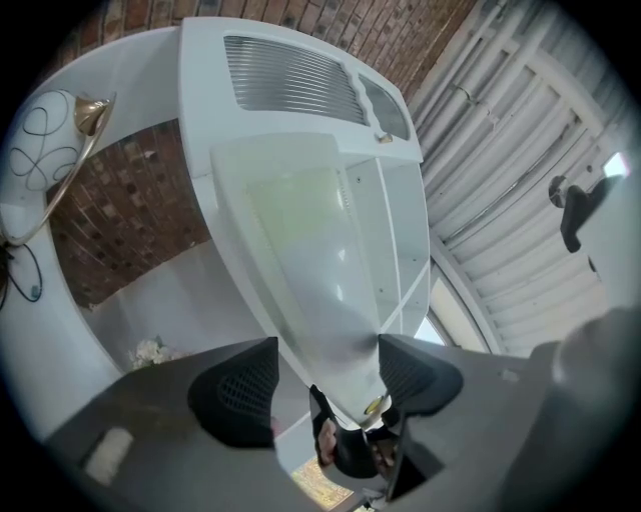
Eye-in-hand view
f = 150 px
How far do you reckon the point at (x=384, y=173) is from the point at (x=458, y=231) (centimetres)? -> 123.4 cm.
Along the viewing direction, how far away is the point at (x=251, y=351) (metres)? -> 0.061 m.
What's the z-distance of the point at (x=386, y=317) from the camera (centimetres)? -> 36.8 cm.
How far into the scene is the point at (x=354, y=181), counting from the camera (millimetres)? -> 331 mm.
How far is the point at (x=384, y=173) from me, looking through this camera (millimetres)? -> 530 mm.
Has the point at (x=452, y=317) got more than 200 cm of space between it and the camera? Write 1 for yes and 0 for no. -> 0
